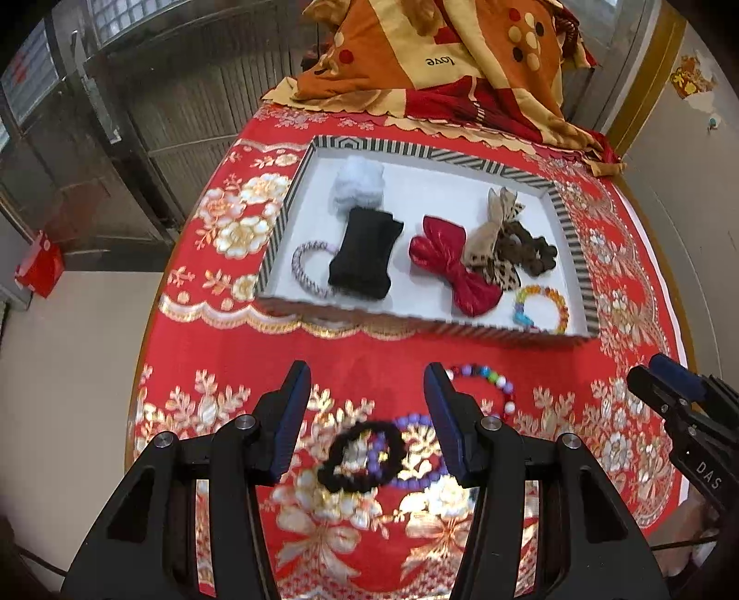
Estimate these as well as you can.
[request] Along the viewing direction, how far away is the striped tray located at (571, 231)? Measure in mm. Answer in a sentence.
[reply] The distance from the camera to the striped tray located at (571, 231) is 276 mm.
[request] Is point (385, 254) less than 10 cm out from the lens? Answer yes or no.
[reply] No.
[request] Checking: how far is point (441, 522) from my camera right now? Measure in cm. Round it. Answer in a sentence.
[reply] The z-distance from the camera to point (441, 522) is 18 cm.
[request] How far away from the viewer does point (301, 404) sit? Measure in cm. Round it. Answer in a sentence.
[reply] In this image, the depth of point (301, 404) is roughly 10 cm.
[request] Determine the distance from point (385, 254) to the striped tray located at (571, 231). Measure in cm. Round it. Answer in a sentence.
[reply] The estimated distance from the striped tray located at (571, 231) to point (385, 254) is 24 cm.
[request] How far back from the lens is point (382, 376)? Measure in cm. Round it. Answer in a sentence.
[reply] Relative to the camera, point (382, 376) sits at a depth of 23 cm.
